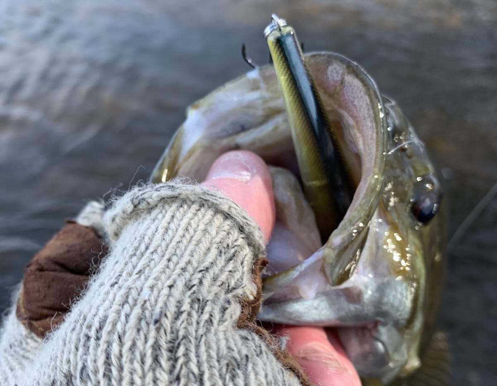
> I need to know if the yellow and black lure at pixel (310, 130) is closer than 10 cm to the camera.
No.
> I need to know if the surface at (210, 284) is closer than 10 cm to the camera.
No.
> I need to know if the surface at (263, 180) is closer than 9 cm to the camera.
No.
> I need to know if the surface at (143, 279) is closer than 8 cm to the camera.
No.
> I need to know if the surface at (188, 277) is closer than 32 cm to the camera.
Yes.
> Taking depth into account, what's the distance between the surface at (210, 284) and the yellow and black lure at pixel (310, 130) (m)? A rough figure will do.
Roughly 0.06 m.
